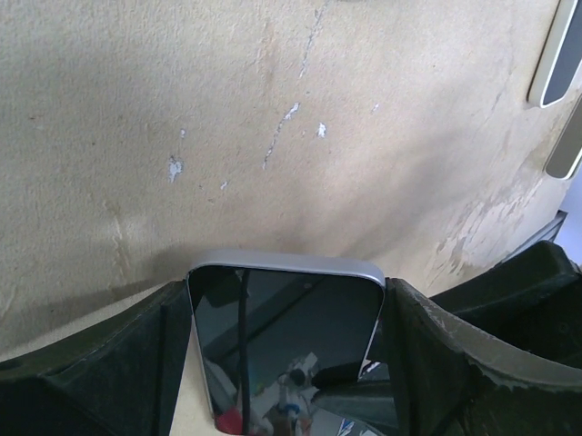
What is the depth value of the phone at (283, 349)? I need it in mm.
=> 161mm.
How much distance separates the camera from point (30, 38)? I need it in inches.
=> 3.8in.
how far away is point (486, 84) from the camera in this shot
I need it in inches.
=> 10.4in.
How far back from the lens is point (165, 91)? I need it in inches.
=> 4.9in.
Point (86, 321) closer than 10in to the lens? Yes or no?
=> Yes.
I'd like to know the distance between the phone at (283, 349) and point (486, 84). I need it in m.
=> 0.228m.
